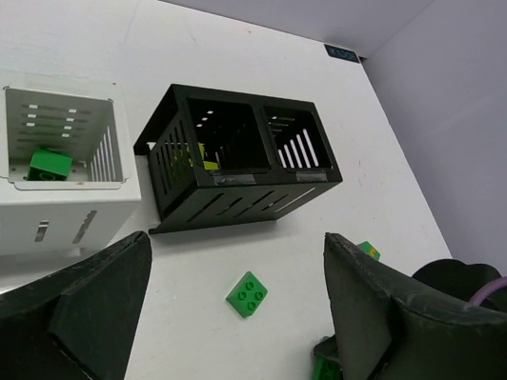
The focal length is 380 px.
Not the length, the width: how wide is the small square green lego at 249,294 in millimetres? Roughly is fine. 42 millimeters.
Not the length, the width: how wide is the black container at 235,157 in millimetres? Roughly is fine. 208 millimeters.
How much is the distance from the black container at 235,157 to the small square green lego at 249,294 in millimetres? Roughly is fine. 158 millimeters.
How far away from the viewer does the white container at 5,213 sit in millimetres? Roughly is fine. 244 millimeters.
